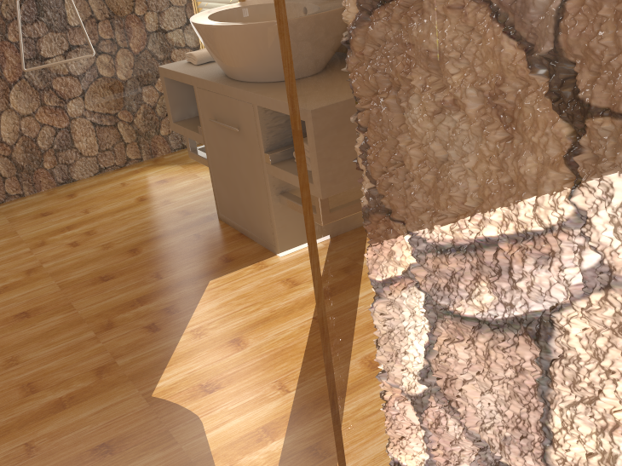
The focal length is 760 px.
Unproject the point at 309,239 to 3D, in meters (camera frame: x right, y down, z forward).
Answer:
(0.00, 0.01, 0.65)

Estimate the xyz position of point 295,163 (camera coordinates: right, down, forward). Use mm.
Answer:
(-50, -221, 2384)

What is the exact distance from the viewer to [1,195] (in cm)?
341

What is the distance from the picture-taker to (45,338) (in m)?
2.25

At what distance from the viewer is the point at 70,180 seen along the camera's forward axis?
3562 millimetres

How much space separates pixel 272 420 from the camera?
1.77 metres

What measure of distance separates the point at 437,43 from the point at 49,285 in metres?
2.38

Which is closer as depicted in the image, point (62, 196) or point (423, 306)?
point (423, 306)

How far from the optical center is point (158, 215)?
306cm

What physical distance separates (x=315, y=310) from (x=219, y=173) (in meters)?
0.81

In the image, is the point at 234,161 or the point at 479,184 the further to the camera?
the point at 234,161

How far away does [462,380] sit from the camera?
0.53 meters

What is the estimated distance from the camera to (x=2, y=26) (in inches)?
126

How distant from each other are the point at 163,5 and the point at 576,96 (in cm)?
346

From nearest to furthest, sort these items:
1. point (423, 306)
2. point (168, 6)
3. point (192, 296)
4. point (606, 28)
point (606, 28) < point (423, 306) < point (192, 296) < point (168, 6)

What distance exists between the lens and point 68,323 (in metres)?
2.32

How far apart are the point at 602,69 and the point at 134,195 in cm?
311

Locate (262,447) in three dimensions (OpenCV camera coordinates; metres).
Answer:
(-0.11, 0.48, 1.69)

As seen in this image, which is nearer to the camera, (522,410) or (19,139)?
(522,410)

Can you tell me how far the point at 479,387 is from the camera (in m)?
0.51

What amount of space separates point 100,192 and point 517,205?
10.4 ft

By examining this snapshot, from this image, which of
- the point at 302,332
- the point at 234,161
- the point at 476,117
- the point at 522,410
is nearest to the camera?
the point at 476,117

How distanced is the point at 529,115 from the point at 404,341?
233mm
